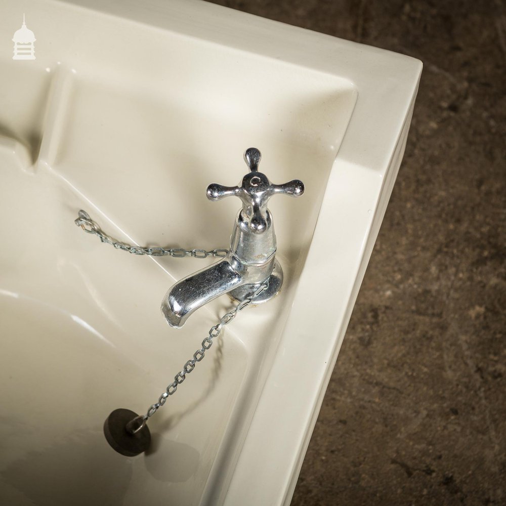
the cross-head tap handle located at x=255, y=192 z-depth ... 24.1 in
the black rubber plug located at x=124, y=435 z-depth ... 30.4 in
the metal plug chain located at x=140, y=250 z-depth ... 29.4 in
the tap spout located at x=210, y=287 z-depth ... 26.2 in
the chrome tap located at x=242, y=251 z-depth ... 26.0 in
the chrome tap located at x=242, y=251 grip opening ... 3.3 in
